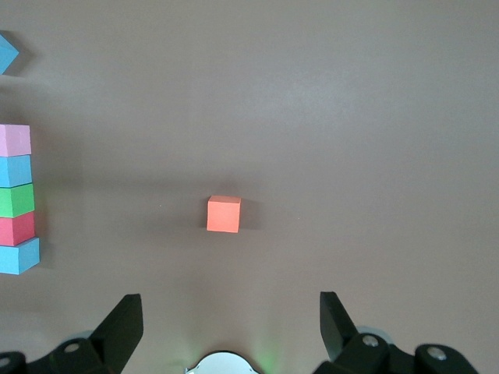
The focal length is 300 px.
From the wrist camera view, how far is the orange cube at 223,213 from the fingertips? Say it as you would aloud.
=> forty-three centimetres
